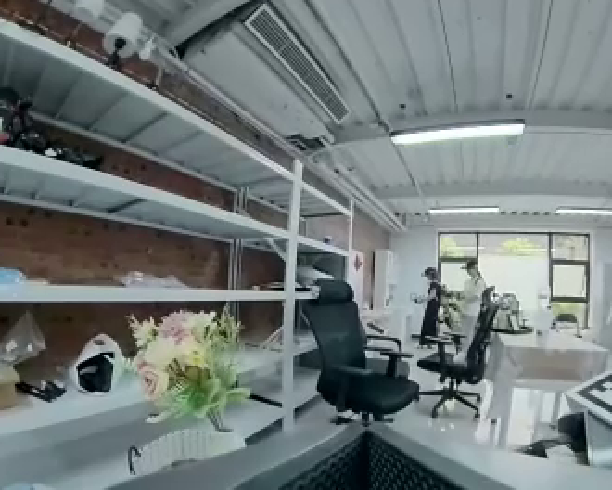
the spot at [505, 227] depth	5.25 m
the spot at [332, 103] depth	2.52 m
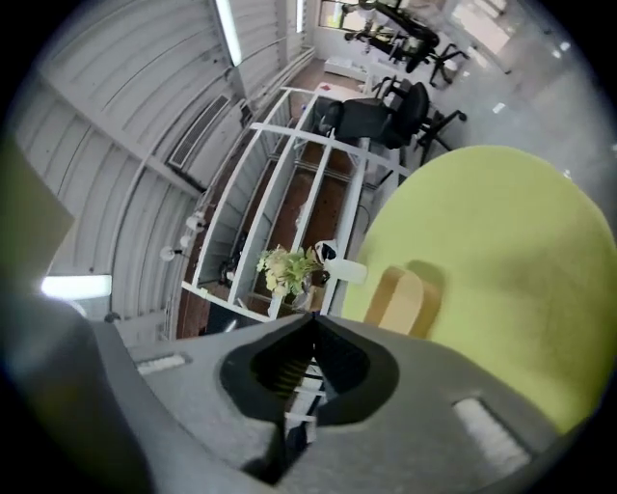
the spot at [390, 146] depth	1.20 m
the spot at [292, 222] depth	2.14 m
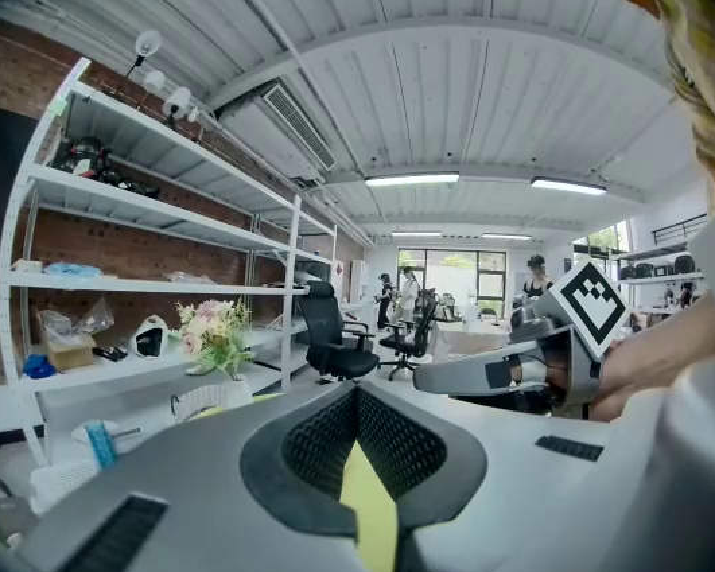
the spot at [330, 263] depth	3.03 m
the spot at [292, 265] depth	2.12 m
